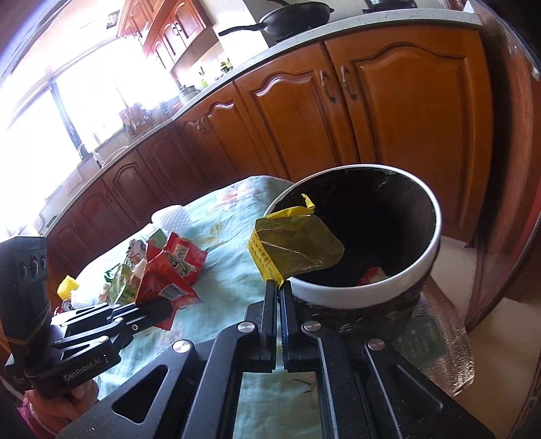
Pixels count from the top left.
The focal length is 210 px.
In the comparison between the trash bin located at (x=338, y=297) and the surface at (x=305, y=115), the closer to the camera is the trash bin located at (x=338, y=297).
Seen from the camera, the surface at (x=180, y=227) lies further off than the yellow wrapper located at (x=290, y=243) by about 20.5 cm.
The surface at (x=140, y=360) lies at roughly 18.2 cm from the camera.
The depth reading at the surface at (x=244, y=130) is 92.5 cm.
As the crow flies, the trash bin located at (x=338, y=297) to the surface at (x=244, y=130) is 96.7 cm.
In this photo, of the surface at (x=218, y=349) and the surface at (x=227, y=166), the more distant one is the surface at (x=227, y=166).
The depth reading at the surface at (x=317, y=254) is 13.0 cm.
